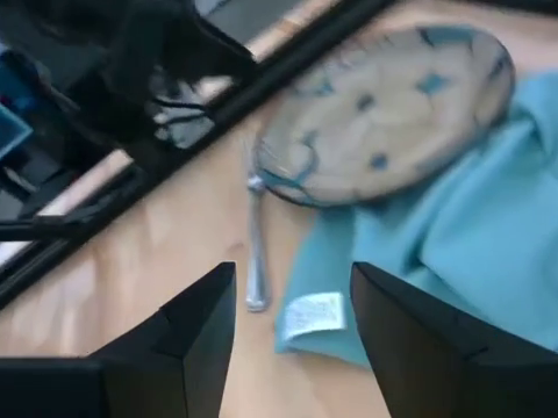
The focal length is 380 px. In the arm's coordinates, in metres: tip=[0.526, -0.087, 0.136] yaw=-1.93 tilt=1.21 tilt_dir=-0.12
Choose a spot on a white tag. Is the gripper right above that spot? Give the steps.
White tag: pixel (310, 310)
Spot straight below the gripper: (419, 411)
Offset right in the image ≈ -0.040 m
Offset up in the image ≈ 0.053 m
Image right, in the arm's axes = (cos(yaw), sin(yaw)) = (cos(-1.93), sin(-1.93)) = (-0.352, -0.936)
Image up, in the arm's axes = (-sin(yaw), cos(yaw)) = (0.936, -0.352)
Move = offset right * image right + offset up * image up = -0.040 * (-0.352, -0.936) + 0.053 * (0.936, -0.352) = (0.064, 0.019) m
Target = tip + move = (0.526, -0.087) + (0.064, 0.019) = (0.590, -0.068) m
Distance to move = sqrt(0.064^2 + 0.019^2) = 0.067 m
Lined up (within 0.02 m)? 0.067 >= 0.02, so no
